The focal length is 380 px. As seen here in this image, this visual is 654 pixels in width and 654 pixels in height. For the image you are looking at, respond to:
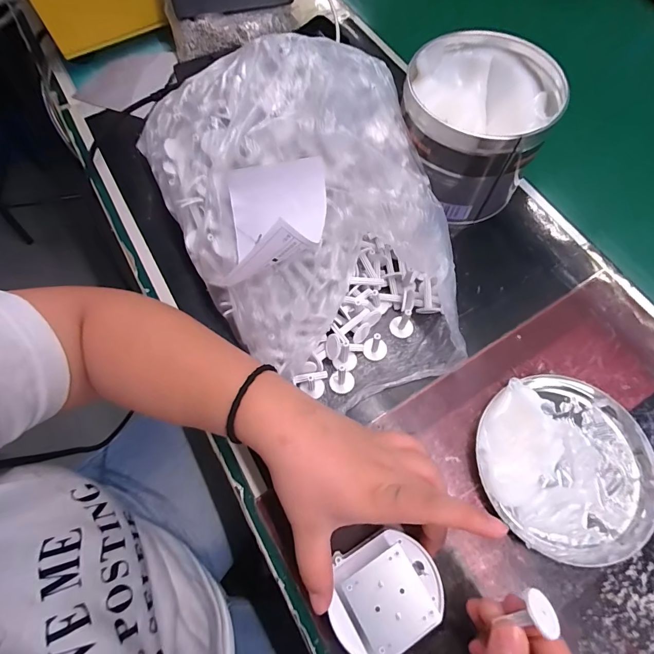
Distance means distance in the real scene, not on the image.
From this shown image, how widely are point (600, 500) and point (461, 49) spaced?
388 mm

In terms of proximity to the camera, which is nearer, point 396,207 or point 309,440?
point 309,440

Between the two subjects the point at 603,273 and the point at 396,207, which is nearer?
the point at 396,207

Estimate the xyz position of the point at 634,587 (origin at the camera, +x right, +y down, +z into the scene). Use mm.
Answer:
(210, 177, 259)

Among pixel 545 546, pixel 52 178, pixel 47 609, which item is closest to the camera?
pixel 47 609

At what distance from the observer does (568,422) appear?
0.30 meters

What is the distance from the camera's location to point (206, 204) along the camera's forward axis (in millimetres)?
303

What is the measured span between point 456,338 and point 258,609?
42.4cm

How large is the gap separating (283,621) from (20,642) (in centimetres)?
34.4

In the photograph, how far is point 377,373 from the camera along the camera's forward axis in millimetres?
316

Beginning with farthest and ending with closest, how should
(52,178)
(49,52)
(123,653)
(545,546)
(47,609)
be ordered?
1. (52,178)
2. (49,52)
3. (545,546)
4. (123,653)
5. (47,609)

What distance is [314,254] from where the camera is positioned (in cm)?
31.0

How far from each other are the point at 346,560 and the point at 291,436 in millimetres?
91

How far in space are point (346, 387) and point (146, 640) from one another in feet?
0.70

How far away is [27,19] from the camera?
47.6cm

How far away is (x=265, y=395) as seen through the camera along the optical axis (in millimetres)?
243

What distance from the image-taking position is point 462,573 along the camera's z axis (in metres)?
0.26

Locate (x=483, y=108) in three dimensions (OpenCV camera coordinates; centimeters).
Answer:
(14.3, -20.0, 34.7)

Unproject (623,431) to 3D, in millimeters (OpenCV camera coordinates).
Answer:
(233, 82, 298)

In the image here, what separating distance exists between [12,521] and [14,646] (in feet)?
0.20

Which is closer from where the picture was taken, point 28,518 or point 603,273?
point 28,518

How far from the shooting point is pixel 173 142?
0.31 metres

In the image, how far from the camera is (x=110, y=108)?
17.15 inches
